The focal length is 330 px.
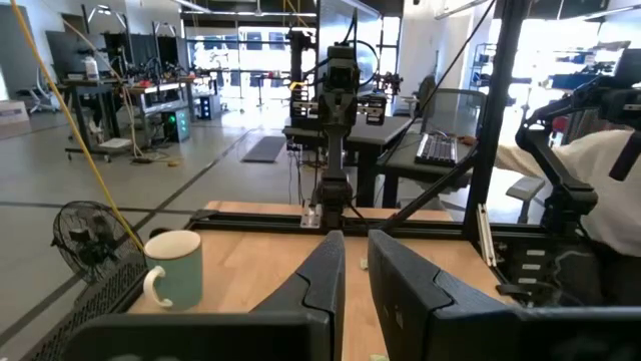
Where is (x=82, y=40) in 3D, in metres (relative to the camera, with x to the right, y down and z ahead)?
(-2.931, -1.745, 3.908)

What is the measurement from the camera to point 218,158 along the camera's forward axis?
4.177 meters

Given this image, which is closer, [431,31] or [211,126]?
[431,31]

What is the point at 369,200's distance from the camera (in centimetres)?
125.3

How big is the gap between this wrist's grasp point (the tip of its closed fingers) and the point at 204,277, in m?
0.629

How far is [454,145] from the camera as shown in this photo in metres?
1.371

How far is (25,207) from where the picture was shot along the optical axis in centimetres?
274.8

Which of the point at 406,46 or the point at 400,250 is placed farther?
the point at 406,46

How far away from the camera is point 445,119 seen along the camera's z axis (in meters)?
2.391

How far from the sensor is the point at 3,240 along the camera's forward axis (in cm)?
228.6

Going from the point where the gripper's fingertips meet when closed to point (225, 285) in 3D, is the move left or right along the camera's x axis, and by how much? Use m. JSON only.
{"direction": "left", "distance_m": 0.202}

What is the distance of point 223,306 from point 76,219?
1.450 meters

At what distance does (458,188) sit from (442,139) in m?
0.660

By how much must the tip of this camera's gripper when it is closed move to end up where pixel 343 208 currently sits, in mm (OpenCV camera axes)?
(41, 43, 732)

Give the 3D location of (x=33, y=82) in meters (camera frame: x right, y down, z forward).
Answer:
(-4.693, -1.639, 5.202)

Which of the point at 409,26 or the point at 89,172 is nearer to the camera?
the point at 89,172

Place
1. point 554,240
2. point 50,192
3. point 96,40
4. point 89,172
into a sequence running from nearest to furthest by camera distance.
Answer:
point 554,240, point 50,192, point 89,172, point 96,40

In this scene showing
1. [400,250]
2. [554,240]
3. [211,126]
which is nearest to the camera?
[400,250]

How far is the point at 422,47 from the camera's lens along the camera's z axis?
413.9cm

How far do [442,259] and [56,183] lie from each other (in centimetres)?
388.6

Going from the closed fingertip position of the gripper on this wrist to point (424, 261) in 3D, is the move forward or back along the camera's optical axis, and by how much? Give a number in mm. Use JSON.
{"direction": "back", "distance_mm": 29}

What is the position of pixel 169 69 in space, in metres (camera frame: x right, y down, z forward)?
(-2.223, -1.654, 4.668)

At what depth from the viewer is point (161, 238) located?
0.575 metres

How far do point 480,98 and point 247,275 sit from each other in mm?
2374

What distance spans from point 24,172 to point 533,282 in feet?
15.114

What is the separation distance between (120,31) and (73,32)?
508 mm

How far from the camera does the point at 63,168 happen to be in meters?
3.647
